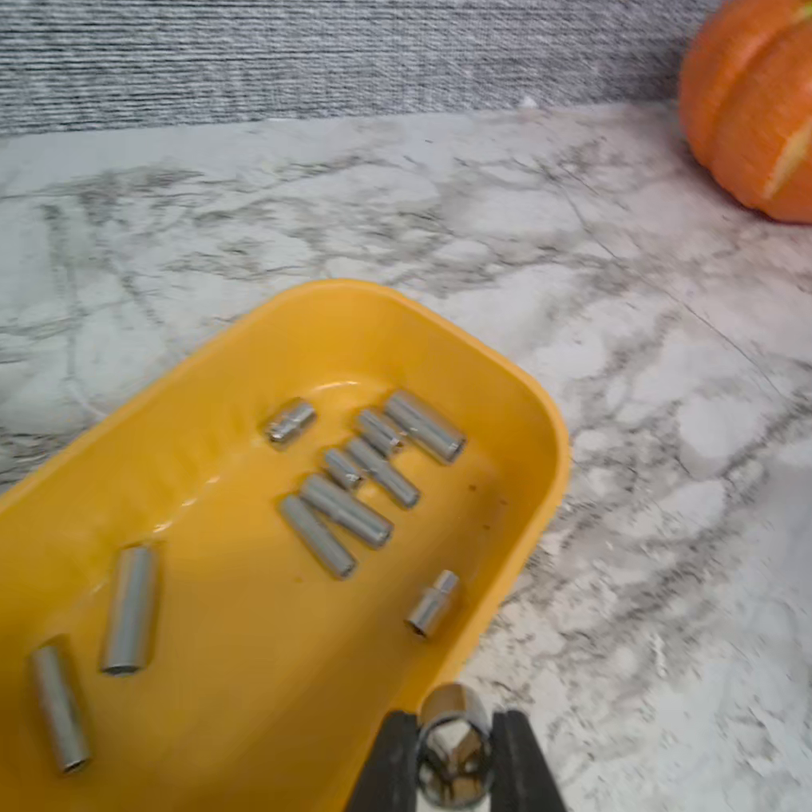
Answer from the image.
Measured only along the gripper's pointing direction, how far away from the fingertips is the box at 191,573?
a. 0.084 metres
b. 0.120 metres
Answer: b
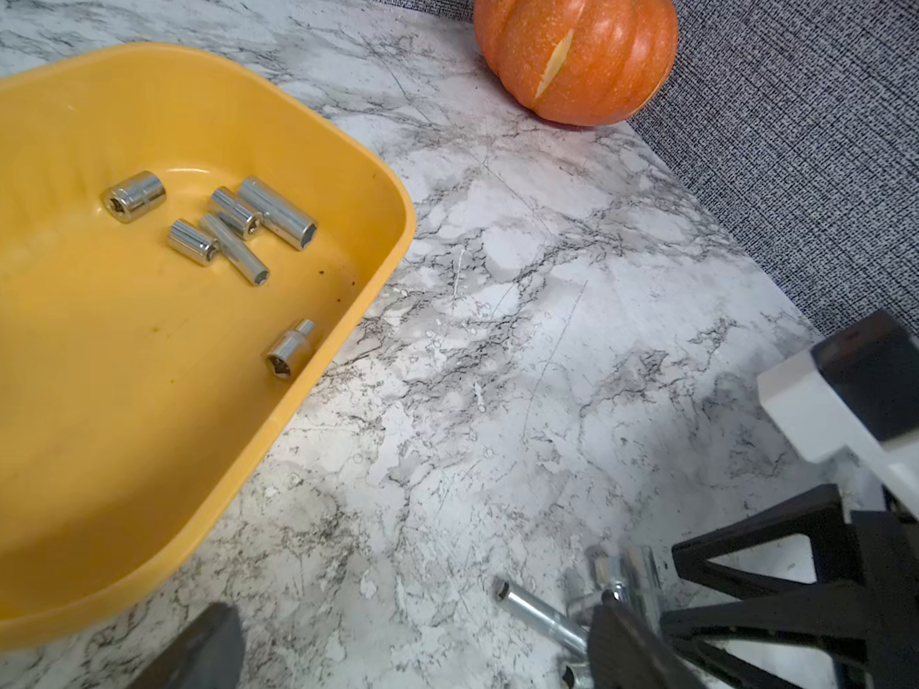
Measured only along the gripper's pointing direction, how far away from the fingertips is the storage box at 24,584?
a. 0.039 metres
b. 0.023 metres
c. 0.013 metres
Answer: a
